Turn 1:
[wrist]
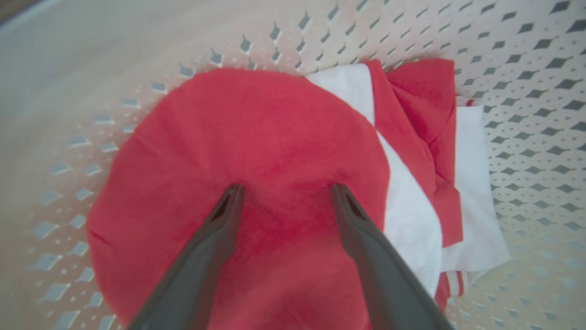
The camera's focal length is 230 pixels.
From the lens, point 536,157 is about 12.2cm away.
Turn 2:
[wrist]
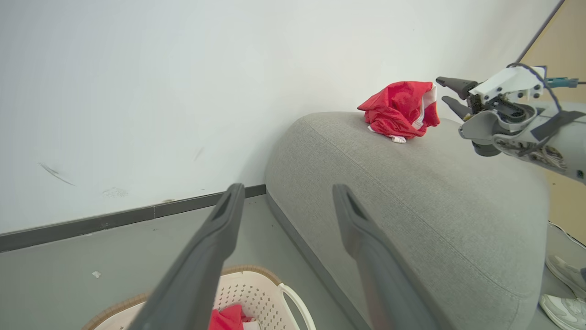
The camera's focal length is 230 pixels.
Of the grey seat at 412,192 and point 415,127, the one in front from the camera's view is the grey seat at 412,192.
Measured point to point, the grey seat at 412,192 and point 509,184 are 32.3cm apart.
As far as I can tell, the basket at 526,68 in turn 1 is 10.9cm from the camera.
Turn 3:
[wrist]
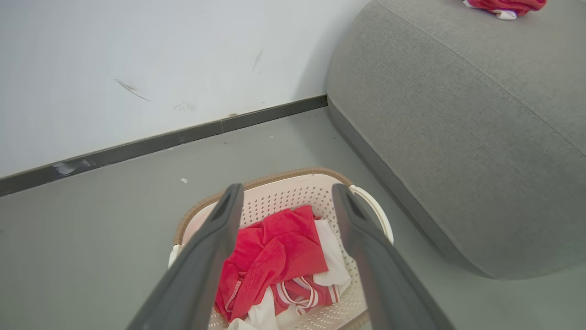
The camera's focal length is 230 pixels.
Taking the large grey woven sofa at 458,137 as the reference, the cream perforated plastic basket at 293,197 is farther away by 9.5cm.
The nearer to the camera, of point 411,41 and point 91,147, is point 411,41.
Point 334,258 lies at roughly 40.9cm from the camera.
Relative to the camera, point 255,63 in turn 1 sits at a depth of 10.2cm.
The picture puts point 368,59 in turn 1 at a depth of 13.8cm.
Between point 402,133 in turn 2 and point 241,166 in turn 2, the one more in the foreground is point 402,133 in turn 2.
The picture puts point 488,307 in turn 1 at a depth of 14.4cm.
